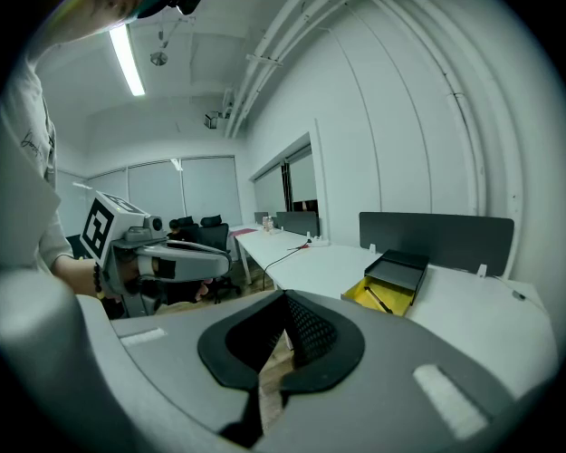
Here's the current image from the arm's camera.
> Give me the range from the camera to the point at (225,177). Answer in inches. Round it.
113 in
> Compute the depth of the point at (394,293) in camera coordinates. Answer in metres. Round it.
0.38 m
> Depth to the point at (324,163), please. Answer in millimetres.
1104 mm
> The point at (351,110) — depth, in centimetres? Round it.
75 cm
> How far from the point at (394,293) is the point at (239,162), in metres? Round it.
3.44 m
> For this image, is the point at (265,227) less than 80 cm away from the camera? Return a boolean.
False
